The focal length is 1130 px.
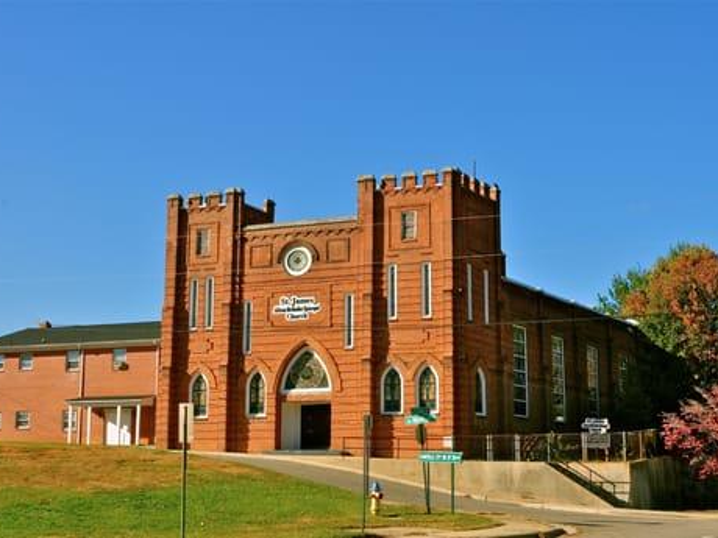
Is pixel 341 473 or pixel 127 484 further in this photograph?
pixel 341 473

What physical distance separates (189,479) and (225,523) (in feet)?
26.4

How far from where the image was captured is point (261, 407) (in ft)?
161

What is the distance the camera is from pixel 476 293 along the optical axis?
48328mm

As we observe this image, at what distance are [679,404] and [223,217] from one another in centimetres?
2391

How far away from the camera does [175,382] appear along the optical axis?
50.5 m

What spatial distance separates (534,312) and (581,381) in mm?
7246

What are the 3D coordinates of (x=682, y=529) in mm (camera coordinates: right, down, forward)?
(8577, 6903, 29778)

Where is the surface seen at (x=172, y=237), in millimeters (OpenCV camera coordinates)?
(-8607, -1440, 52117)

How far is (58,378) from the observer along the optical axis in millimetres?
59750

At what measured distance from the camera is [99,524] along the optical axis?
26.0 metres

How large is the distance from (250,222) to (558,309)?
55.8 ft

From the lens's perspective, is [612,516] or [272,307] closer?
[612,516]

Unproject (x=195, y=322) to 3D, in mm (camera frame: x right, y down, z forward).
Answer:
(-7378, 2401, 51074)

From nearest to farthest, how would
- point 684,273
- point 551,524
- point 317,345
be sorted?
point 551,524 → point 317,345 → point 684,273

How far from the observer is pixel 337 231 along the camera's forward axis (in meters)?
49.1

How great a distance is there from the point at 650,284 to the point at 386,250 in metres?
26.0

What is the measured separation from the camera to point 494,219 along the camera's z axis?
50413mm

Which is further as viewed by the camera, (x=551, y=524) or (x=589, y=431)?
(x=589, y=431)

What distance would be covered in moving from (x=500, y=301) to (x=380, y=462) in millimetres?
10467

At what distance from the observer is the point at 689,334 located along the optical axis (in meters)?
61.3

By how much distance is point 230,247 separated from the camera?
50746 mm

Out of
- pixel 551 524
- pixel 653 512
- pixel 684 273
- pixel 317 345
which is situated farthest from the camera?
pixel 684 273
